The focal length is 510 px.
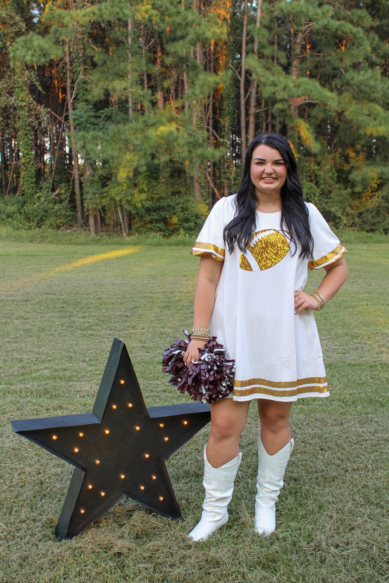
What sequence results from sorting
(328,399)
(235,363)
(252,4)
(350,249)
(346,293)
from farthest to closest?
1. (252,4)
2. (350,249)
3. (346,293)
4. (328,399)
5. (235,363)

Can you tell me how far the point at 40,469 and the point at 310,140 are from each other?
14.0m

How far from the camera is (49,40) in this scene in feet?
46.7

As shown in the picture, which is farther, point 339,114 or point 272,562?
point 339,114

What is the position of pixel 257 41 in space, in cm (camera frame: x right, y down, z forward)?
(183, -729, 1484)

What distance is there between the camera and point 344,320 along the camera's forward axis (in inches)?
197

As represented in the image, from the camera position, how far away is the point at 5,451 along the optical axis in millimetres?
2385

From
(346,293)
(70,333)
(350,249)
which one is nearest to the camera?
(70,333)

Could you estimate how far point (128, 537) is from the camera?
5.76ft

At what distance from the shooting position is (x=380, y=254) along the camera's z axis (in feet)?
36.3

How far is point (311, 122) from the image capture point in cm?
1617

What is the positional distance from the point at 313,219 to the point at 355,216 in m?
16.0

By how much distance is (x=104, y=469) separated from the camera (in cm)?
178

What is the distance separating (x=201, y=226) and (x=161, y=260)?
5169mm

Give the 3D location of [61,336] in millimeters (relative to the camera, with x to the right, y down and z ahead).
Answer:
(-1141, 384, 4363)

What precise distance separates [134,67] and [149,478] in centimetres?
1387

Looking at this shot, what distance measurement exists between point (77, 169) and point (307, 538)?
1560 centimetres

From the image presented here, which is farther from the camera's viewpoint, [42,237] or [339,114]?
[339,114]

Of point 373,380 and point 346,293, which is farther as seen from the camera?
point 346,293

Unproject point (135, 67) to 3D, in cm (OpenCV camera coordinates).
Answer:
(-162, -611, 1386)

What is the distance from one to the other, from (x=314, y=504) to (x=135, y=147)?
1191 centimetres

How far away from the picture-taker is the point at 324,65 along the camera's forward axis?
52.0 ft

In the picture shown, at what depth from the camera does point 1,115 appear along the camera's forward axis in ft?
55.1
